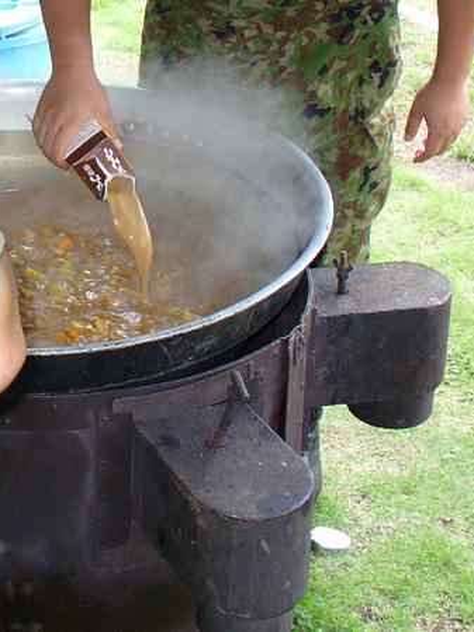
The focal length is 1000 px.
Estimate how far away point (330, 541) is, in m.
3.453
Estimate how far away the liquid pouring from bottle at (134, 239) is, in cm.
246.5
